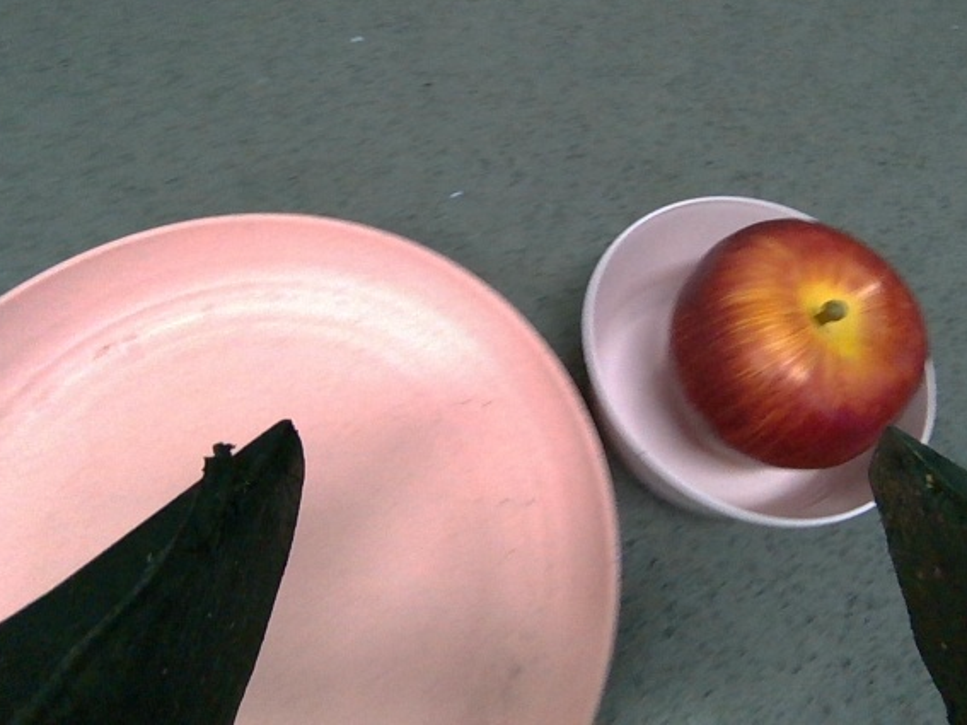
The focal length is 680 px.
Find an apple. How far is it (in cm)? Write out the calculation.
Location: (797, 331)
Opposite edges: (718, 434), (872, 251)
Apparent size = sqrt((872 - 718)^2 + (434 - 251)^2) = 239 px
Physical size: about 7.3 cm
Distance = focal length * physical size / apparent size = 680 * 7.3 / 239 = 20.8 cm
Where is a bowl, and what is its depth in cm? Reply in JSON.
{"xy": [623, 350], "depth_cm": 25.1}
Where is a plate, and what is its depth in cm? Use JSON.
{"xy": [447, 592], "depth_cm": 21.2}
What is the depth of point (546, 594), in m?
0.209
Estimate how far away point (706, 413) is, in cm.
21.0
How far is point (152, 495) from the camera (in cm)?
21.6
